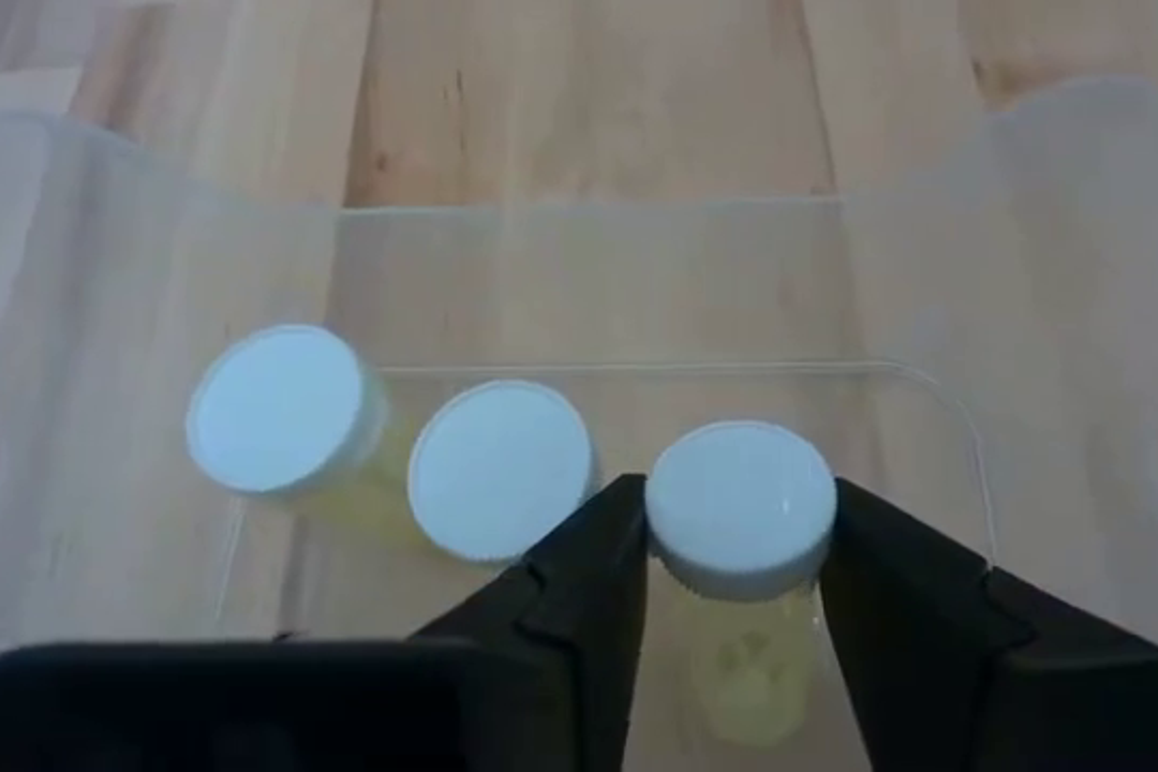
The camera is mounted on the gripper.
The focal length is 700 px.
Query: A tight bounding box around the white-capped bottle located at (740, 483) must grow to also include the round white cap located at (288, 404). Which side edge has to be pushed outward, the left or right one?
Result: left
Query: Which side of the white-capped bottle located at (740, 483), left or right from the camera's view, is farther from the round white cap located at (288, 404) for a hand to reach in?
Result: right
